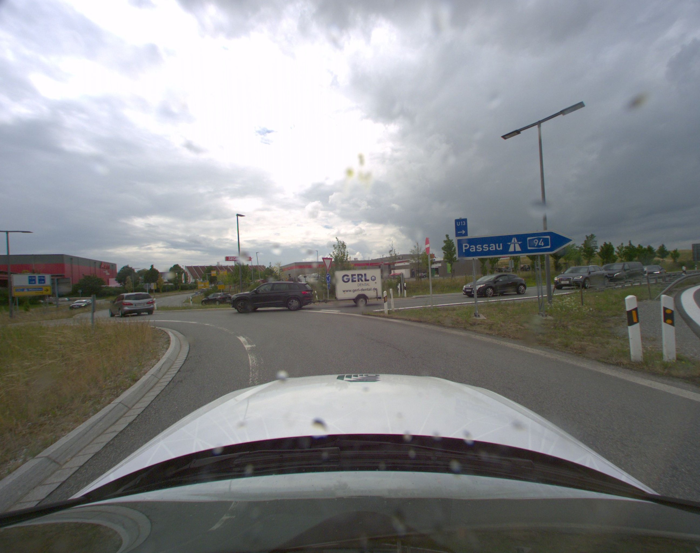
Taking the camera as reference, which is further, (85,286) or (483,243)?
(85,286)

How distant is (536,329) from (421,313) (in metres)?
4.14

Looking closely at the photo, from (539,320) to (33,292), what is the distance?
32191mm

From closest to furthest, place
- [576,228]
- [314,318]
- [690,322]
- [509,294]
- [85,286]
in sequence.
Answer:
[690,322] < [576,228] < [314,318] < [509,294] < [85,286]

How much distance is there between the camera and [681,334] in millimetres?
5490

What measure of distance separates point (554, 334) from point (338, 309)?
9.26 metres

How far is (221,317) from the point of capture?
12478 mm

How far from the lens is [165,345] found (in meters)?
6.24

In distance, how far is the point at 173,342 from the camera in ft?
20.7

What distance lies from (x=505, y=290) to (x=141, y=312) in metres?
23.8

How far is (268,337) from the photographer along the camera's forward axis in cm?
719

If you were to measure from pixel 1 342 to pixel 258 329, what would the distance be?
559 cm

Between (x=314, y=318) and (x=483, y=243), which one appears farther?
(x=314, y=318)

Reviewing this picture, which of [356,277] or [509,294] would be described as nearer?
[356,277]

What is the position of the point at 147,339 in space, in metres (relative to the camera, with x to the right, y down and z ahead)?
(-5.22, 1.59, 6.60)

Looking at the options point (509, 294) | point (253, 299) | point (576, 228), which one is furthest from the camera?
point (509, 294)

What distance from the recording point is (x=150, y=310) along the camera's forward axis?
57.7 feet

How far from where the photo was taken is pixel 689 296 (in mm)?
10772

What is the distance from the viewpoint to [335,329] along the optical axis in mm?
7897

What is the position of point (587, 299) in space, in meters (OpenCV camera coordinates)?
(10.24, 1.06, 11.54)

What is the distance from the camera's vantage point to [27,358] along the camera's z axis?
4903mm

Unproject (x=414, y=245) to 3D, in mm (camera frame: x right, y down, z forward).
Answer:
(8167, -3902, 35620)

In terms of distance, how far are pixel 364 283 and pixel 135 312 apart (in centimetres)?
1498
